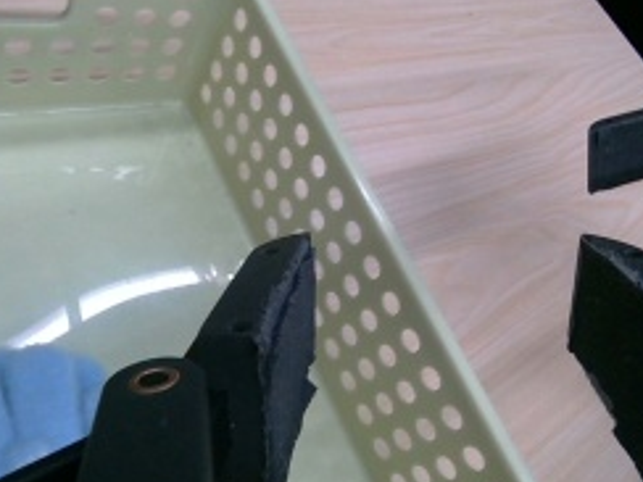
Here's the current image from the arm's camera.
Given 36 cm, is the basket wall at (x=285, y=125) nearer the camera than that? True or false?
True.

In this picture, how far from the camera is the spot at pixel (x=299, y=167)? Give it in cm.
23.4

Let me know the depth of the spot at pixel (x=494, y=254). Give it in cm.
34.3

